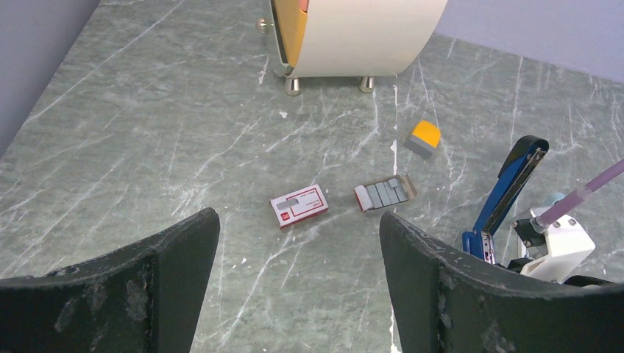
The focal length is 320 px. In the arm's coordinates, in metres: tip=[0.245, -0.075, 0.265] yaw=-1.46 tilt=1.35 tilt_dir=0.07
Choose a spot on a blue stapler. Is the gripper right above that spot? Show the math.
Blue stapler: at (529, 150)
Going straight down, the gripper lands at: (261, 286)
Offset right in the image ≈ 0.294 m
Offset up in the image ≈ 0.147 m
Image right, in the arm's axes = (cos(yaw), sin(yaw)) = (cos(-1.46), sin(-1.46)) = (0.111, -0.994)
Image up, in the arm's axes = (-sin(yaw), cos(yaw)) = (0.994, 0.111)
Move = offset right · image right + offset up · image up = 0.294 · (0.111, -0.994) + 0.147 · (0.994, 0.111) = (0.179, -0.276) m
Target = tip + move = (0.245, -0.075) + (0.179, -0.276) = (0.424, -0.351) m
Length of the move = √(0.179² + (-0.276)²) = 0.329 m
Lined up (within 0.02 m)? 0.329 ≥ 0.02, so no
